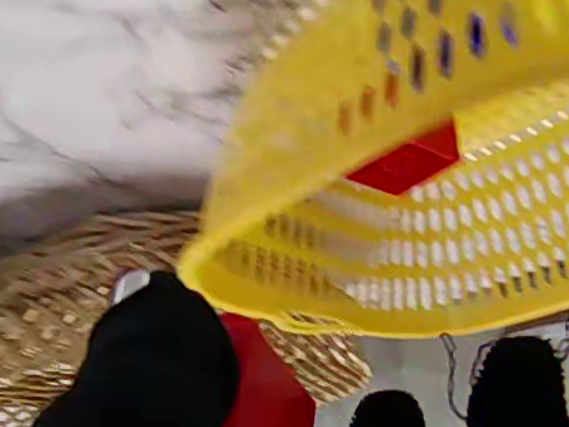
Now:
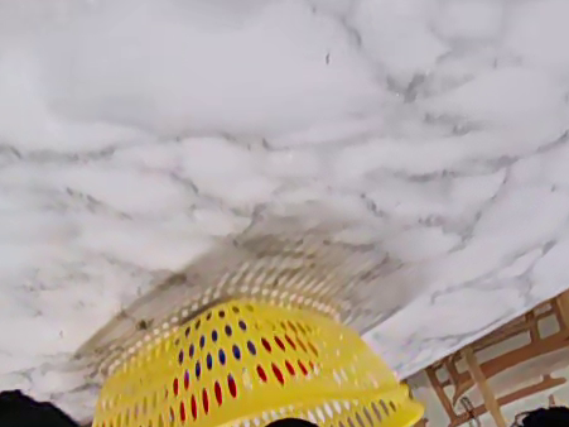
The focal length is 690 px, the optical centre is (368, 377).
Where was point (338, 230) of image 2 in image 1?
out of view
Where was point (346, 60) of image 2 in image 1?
out of view
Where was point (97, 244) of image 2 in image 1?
out of view
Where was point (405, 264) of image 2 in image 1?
out of view
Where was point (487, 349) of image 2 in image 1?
out of view
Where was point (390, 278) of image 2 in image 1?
out of view
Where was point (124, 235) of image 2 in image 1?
out of view
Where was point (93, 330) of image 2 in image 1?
out of view
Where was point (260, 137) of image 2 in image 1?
out of view
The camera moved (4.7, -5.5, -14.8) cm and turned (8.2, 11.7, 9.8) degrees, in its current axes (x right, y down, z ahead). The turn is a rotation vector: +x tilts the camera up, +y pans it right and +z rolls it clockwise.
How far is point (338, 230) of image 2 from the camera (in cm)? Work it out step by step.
Match in image 1: out of view, so can't triangulate
Depth by eye ≈ 31.1 cm
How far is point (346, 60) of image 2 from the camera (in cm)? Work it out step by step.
Match in image 1: out of view, so can't triangulate
Depth by eye ≈ 21.3 cm
